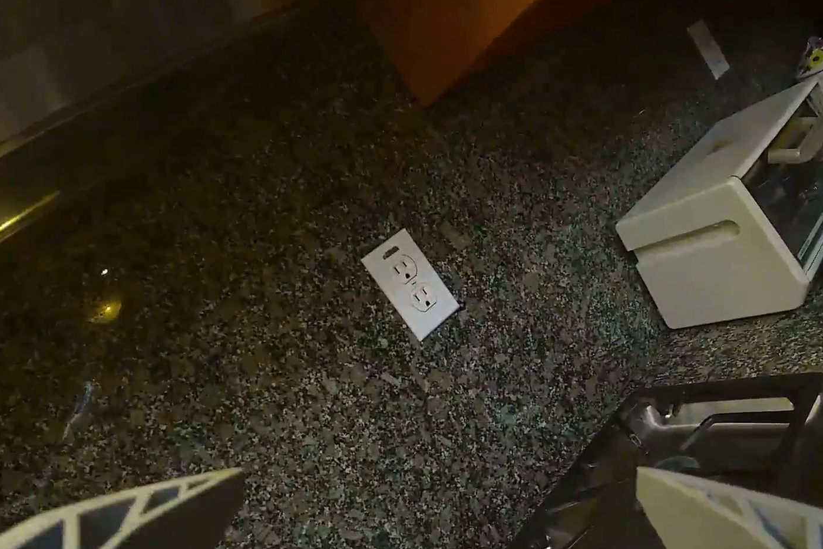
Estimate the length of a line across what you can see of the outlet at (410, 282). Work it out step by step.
Actual size ≈ 11.3 cm
Edges: (382, 243), (440, 324)
Size in the image = sqrt((440 - 382)^2 + (324 - 243)^2) = 100 px
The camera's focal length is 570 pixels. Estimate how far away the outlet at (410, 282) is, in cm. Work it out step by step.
Depth = focal length * actual size / size in the image = 570 * 11.3 / 100 = 64.4 cm
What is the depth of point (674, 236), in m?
0.74
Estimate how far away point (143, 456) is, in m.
0.50
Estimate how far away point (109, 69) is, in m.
0.47
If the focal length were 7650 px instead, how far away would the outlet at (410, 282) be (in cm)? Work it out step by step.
Depth = focal length * actual size / size in the image = 7650 * 11.3 / 100 = 864.5 cm
